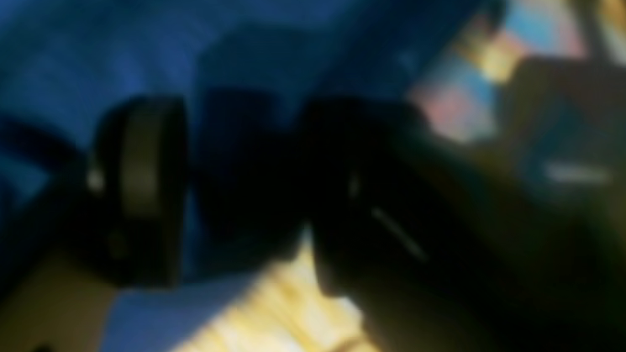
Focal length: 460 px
Depth estimate for the surface at (546, 49), please. Tell me briefly.
Answer:
Around 11.1 cm.
Depth estimate for the surface at (420, 102), please. Tell me briefly.
Answer:
Around 10.8 cm.
Depth estimate for the surface at (274, 7), please. Tell me briefly.
Answer:
Around 11.0 cm.
Depth estimate for the surface at (112, 51), please. Tell me briefly.
Answer:
Around 12.2 cm.
Depth estimate for the surface at (448, 81), please. Tell me briefly.
Answer:
Around 10.7 cm.
Depth estimate for the surface at (443, 59), please. Tell me briefly.
Answer:
Around 10.6 cm.
please estimate depth for the surface at (271, 18)
Answer in a sentence.
Answer:
Its depth is about 11.0 cm.
Measure the surface at (274, 7) to the surface at (546, 49), straight line. Tell me briefly.
Answer:
Straight line: 6.2 cm.
